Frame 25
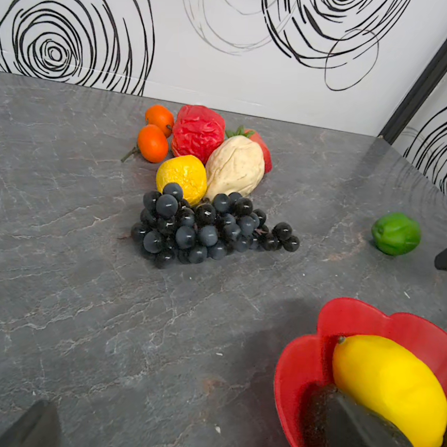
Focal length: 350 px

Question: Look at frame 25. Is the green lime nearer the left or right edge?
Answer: right

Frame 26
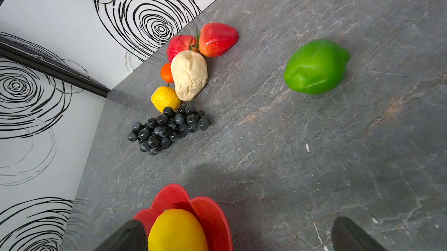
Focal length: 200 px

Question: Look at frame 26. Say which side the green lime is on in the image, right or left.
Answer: right

